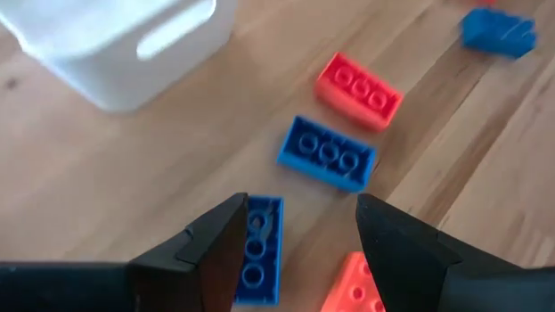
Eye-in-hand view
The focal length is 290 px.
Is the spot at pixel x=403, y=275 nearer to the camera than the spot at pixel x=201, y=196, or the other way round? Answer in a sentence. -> The spot at pixel x=403, y=275 is the nearer one.
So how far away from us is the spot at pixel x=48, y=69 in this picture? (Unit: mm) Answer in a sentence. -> I'd estimate 206 mm.
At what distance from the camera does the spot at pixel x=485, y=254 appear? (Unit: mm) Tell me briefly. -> Roughly 64 mm.
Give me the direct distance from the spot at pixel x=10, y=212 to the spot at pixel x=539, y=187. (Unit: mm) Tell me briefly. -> Around 405 mm, point to point.
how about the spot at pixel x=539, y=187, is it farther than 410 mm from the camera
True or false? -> false
